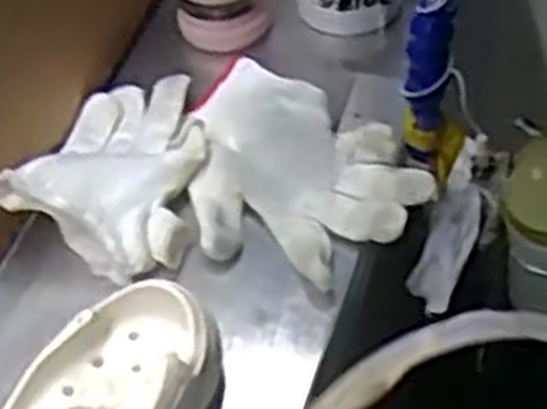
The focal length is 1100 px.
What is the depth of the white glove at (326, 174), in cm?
69.5
